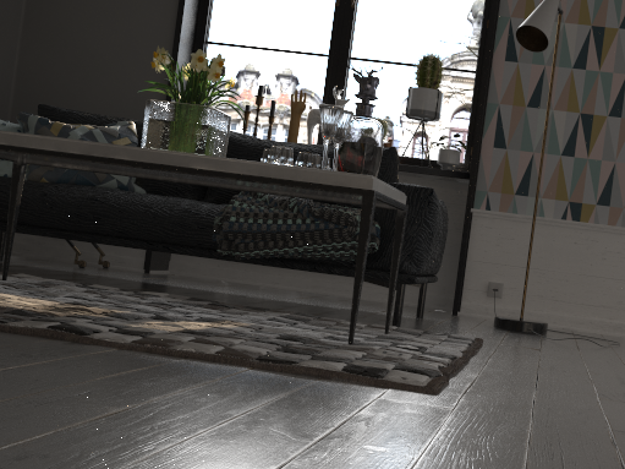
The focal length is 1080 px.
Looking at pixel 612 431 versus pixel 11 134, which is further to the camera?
pixel 11 134

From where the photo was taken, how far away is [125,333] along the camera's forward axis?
2684 mm

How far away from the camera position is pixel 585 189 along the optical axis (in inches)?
230

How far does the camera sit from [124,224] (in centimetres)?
457

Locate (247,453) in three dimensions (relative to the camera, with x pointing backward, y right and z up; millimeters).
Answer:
(-1488, -87, -298)

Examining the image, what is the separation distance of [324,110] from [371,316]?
1.62 meters

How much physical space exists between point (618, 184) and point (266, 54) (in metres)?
33.4

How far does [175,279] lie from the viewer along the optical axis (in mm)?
5989

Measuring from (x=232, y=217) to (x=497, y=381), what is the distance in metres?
1.91

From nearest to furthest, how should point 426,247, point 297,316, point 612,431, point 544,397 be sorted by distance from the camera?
point 612,431 < point 544,397 < point 297,316 < point 426,247

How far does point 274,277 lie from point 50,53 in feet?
6.04

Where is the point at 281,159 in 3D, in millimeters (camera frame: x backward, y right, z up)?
(-3524, -96, 240)

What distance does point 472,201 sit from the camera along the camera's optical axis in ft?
19.5

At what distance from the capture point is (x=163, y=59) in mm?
3552

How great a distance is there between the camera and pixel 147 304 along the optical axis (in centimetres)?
373

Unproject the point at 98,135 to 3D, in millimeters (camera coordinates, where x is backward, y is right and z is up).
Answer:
(-5016, -954, 445)

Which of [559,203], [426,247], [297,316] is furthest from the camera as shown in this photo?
[559,203]

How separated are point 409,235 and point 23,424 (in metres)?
2.96

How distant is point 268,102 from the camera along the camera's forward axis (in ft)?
126

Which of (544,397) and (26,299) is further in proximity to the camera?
(26,299)

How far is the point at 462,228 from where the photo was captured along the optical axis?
20.5ft

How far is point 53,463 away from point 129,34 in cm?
536

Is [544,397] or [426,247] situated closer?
[544,397]
